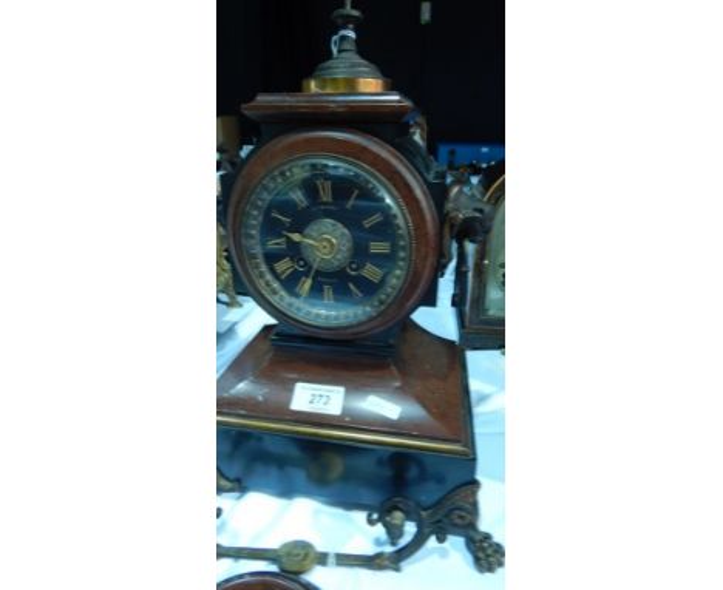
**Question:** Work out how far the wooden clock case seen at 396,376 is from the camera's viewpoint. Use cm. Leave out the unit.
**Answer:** 52.4

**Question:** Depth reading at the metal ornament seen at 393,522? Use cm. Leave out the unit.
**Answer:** 48.4

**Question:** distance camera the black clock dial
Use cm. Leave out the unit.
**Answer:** 49.7

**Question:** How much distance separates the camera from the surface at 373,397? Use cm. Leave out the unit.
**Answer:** 51.4

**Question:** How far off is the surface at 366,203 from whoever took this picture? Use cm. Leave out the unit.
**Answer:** 48.1

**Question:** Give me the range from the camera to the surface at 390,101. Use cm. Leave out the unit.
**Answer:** 45.7

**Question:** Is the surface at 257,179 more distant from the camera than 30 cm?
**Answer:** yes

